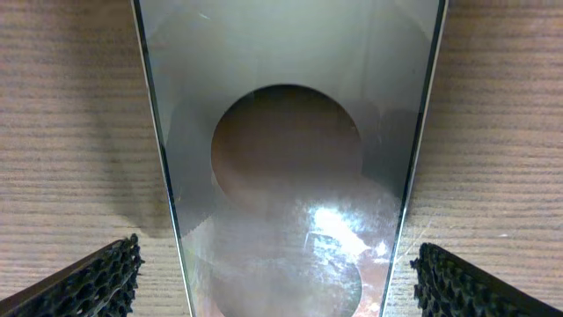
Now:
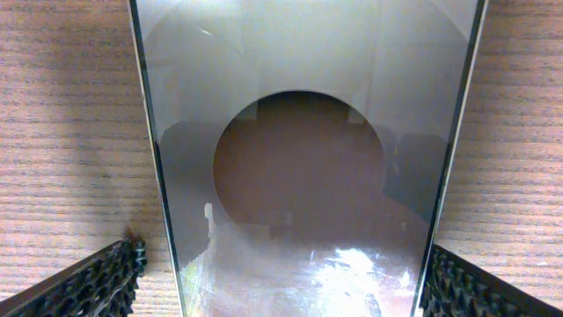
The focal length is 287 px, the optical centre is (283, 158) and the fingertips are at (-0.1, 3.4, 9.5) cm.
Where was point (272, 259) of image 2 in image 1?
[264, 234]
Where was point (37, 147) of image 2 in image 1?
[51, 135]
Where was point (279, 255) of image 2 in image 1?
[271, 231]
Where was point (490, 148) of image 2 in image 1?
[455, 134]
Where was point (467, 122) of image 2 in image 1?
[434, 111]
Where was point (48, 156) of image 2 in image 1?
[61, 143]
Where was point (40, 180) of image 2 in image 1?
[54, 166]
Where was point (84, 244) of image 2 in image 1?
[96, 223]
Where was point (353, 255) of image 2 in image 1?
[335, 228]
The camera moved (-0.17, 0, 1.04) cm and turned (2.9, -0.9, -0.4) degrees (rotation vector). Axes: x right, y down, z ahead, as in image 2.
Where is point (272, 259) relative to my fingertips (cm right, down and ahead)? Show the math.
In image 1: (264, 234)
Lens distortion: small, but the parallax is too slight for a reliable depth
Depth by eye ≈ 8.7 cm
Right of the camera = (x − centre x) × depth / focal length = (272 − 283) × 8.7 / 287 = -0.3 cm
Down from the camera = (y − centre y) × depth / focal length = (259 − 158) × 8.7 / 287 = 3.1 cm
From the fingertips = (right, down, depth) − fingertips = (-0.3, 3.1, 8.7) − (-0.1, 3.4, 9.5) = (-0.2, -0.3, -0.8) cm
Between the fingers? yes
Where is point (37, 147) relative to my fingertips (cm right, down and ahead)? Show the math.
In image 1: (51, 135)
Lens distortion: small
With the camera's turn undone = (51, 135) rotated by (-2.9, 0.9, 0.4) degrees = (59, 148)
Disparity in x = 59 − 37 = 22 px
Pixels from centre = 59 − 283 = -224 px
Depth = (focal length × move right − pixels from centre × move ahead) / disparity = (287 × (-0.17) − (-224) × 1.04) / 22 = (-48.79 − (-232.96)) / 22 = 184.17 / 22 = 8.4 cm
Right of the camera = (x − centre x) × depth / focal length = (37 − 283) × 8.4 / 287 = -7.2 cm
Down from the camera = (y − centre y) × depth / focal length = (147 − 158) × 8.4 / 287 = -0.3 cm
From the fingertips = (right, down, depth) − fingertips = (-7.2, -0.3, 8.4) − (-0.1, 3.4, 9.5) = (-7.1, -3.7, -1.1) cm
Between the fingers? no
